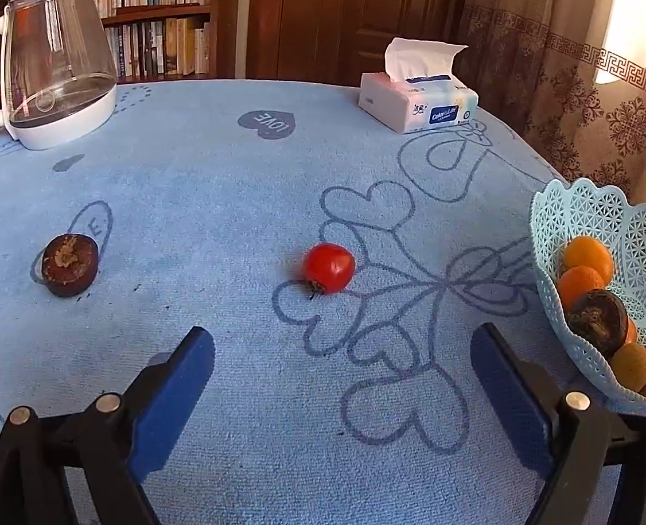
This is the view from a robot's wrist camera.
Operator: The spot at pixel (102, 78) — depth? Answer in cm. Round it. Spell it out.
Robot: thirty-one centimetres
Operator: What is the direct line distance between the tissue pack seen at (417, 101) and the dark brown round fruit seen at (70, 265)? Answer in cm. Round it. Spell it out.
Robot: thirty-five centimetres
Operator: Tell me if the tissue pack seen at (417, 101) is nearer to the camera than 20 centimetres. Yes or no?
Robot: no
Operator: More than 46 centimetres between the camera and the red tomato seen at (329, 268)? Yes or no?
Robot: no
Operator: Is the bookshelf seen at (156, 19) set back farther from the camera than the spot at pixel (159, 455)? Yes or no?
Robot: yes
Operator: What's the depth to the dark brown round fruit seen at (70, 265)? Answer in cm. Round it. Spell it out.
Robot: seventeen centimetres
Operator: Between the red tomato seen at (329, 268) and the bookshelf seen at (156, 19), how far is it? Answer in cm. Round it. Spell it out.
Robot: one hundred twenty-eight centimetres
